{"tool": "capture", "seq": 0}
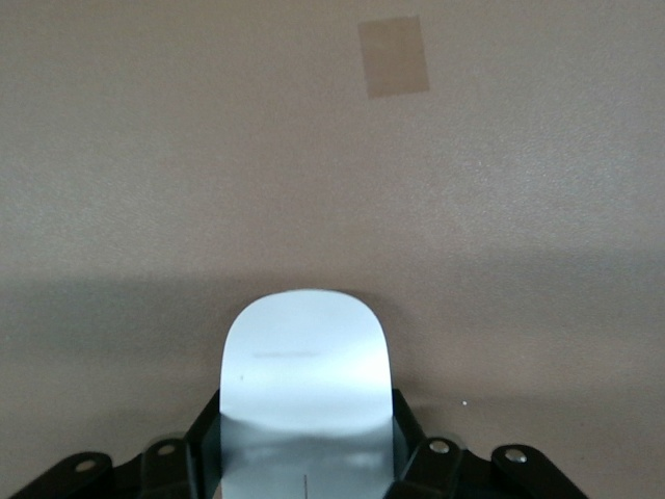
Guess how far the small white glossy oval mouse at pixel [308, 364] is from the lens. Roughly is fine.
approximately 135mm
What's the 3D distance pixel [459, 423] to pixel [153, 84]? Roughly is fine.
approximately 174mm
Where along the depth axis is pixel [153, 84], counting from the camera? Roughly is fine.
approximately 152mm
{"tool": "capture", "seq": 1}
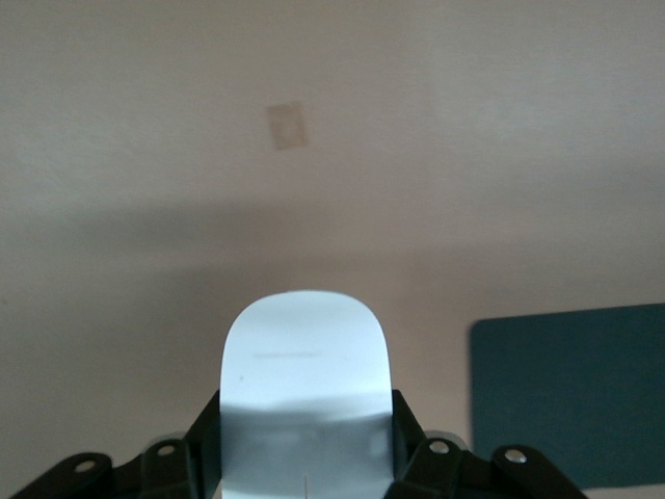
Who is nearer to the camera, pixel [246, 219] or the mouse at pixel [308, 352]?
the mouse at pixel [308, 352]
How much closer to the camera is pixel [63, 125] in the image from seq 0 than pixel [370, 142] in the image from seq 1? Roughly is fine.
123mm
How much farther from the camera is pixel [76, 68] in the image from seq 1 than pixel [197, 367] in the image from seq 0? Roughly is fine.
112mm
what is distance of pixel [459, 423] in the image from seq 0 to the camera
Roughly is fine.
approximately 153mm
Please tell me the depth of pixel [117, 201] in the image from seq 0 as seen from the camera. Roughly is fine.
approximately 153mm
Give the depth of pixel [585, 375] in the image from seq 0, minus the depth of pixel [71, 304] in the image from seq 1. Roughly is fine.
-151mm
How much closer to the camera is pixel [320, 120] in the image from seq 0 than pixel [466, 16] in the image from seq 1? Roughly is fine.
106mm
